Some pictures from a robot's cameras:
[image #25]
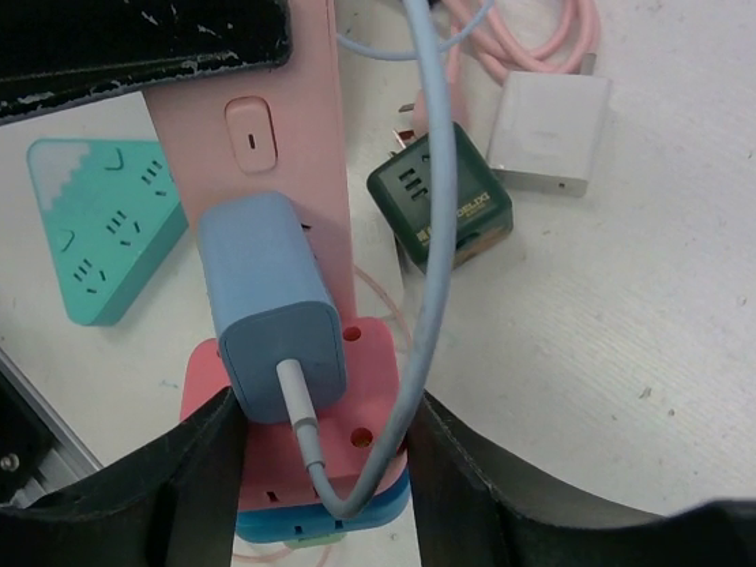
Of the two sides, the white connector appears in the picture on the right.
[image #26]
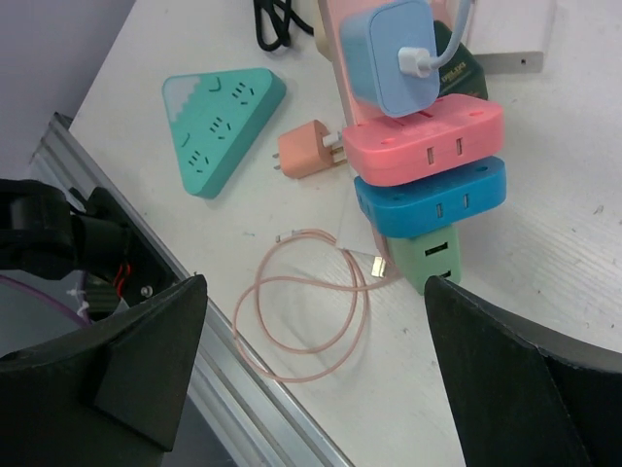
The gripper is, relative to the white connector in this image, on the left.
